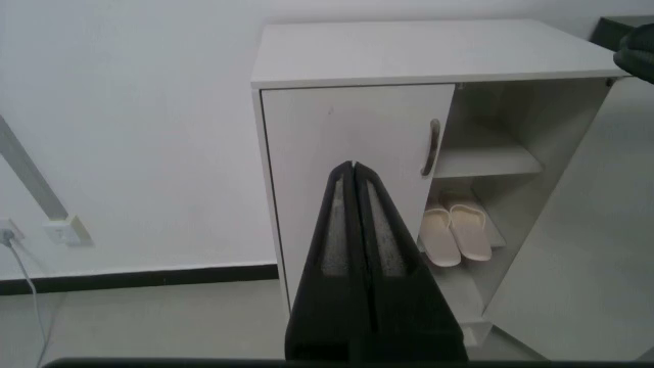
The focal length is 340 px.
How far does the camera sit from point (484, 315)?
0.750m

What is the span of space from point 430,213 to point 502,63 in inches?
14.59

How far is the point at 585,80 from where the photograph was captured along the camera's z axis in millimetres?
465

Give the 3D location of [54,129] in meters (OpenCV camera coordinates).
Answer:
(-0.519, -0.112, 0.642)

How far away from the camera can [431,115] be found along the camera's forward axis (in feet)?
1.319

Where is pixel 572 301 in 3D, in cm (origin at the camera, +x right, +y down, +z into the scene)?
(44.2, 20.3, 60.0)

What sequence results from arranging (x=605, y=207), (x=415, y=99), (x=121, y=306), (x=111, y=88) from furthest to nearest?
(x=121, y=306)
(x=111, y=88)
(x=605, y=207)
(x=415, y=99)

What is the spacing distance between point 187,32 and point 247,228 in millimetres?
468

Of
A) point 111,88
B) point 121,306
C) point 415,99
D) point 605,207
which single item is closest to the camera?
point 415,99

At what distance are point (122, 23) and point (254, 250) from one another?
0.588 metres

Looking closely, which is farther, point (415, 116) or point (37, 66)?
point (37, 66)

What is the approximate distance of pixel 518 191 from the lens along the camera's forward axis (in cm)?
62.9

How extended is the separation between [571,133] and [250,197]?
621 mm

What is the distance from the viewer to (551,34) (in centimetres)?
50.8

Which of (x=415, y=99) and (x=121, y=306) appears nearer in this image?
(x=415, y=99)

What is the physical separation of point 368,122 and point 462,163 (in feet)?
0.841

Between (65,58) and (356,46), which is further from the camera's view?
(65,58)

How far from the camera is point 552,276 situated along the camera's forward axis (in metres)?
0.600

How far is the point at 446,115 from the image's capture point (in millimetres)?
405

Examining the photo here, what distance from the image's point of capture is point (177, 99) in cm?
62.5

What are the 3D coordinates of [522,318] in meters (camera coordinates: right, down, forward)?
(0.405, 0.269, 0.689)

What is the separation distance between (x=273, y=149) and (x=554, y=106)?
448 millimetres

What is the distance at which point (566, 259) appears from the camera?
56.8 cm
